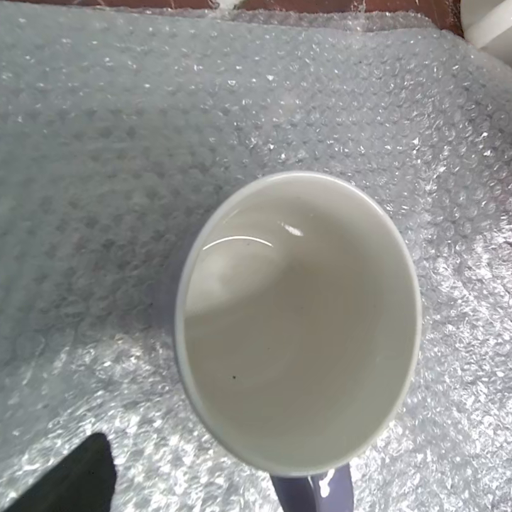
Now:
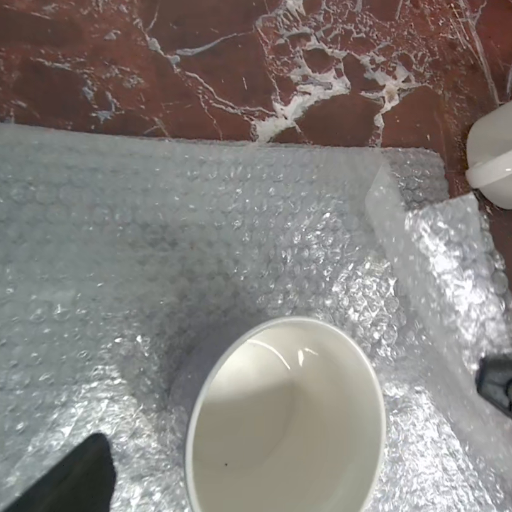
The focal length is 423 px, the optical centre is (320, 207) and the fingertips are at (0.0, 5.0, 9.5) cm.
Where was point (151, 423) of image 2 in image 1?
[137, 343]
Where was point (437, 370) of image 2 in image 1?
[468, 242]
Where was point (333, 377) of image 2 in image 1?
[339, 239]
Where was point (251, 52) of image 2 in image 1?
out of view
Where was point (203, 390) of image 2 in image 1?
[182, 288]
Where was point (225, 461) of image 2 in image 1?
[231, 375]
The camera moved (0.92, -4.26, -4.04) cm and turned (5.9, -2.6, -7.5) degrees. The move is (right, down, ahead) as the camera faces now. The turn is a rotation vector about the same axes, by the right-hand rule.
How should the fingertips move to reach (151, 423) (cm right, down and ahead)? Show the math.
Match in image 1: (137, 343)
Lens distortion: small, but non-square pixels can throw off triangulation
Estimated depth ≈ 22.3 cm
Right of the camera ≈ -9.0 cm
Down from the camera ≈ 10.7 cm
Offset = (right, down, depth) − fingertips = (-9.0, 10.7, 22.3) − (0.0, 5.0, 9.5) = (-9.0, 5.7, 12.8) cm
Would the fingertips close on that exact spot? no
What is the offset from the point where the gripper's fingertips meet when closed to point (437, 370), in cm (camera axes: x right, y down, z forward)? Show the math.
Match in image 1: (468, 242)
Lens distortion: small, but non-square pixels can throw off triangulation
Estimated depth ≈ 31.2 cm
Right of the camera ≈ 8.6 cm
Down from the camera ≈ 11.3 cm
Offset = (right, down, depth) − fingertips = (8.6, 11.3, 31.2) − (0.0, 5.0, 9.5) = (8.6, 6.3, 21.7) cm
Would the fingertips close on that exact spot? no
